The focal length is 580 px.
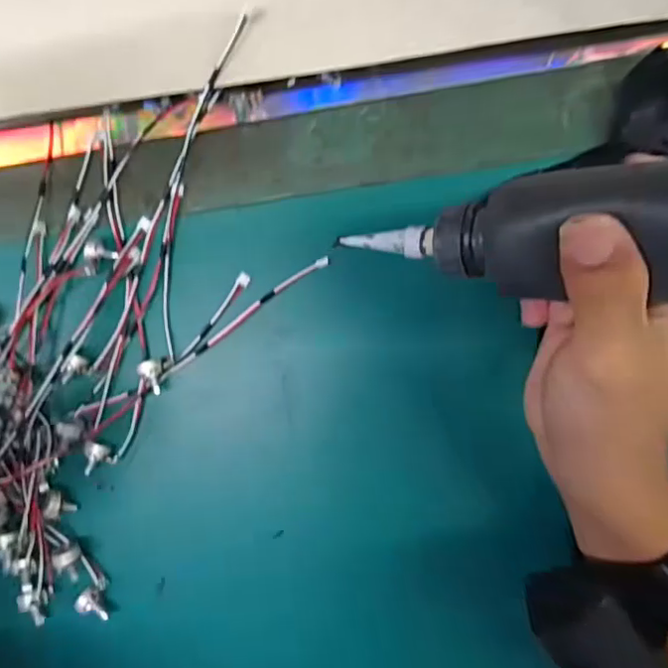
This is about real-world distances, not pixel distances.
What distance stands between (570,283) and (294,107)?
0.660 feet

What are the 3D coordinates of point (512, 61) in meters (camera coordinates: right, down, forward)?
(0.093, -0.151, 0.338)

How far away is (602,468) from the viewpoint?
0.25 metres

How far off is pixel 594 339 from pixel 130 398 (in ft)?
0.79

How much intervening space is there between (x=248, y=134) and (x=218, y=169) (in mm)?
27

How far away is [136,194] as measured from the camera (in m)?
0.34

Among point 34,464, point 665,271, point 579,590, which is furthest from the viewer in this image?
point 34,464

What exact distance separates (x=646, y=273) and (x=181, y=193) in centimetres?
23.6

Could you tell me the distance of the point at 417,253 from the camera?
0.26m

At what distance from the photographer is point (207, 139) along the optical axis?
1.103 ft

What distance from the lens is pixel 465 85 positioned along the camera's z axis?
0.34m

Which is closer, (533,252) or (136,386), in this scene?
(533,252)

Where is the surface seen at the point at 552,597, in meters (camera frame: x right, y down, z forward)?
(0.084, 0.106, 0.259)

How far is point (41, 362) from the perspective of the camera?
13.14 inches

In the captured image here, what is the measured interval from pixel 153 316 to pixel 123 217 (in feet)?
0.21

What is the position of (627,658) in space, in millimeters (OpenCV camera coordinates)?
(116, 132, 268)

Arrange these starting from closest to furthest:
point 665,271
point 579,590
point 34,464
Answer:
1. point 665,271
2. point 579,590
3. point 34,464

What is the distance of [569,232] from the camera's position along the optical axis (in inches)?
8.13

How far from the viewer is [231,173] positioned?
0.34 metres

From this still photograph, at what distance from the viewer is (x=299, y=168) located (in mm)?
339

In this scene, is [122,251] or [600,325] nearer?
[600,325]

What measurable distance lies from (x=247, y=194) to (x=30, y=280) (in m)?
0.14

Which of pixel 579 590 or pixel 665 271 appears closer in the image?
pixel 665 271
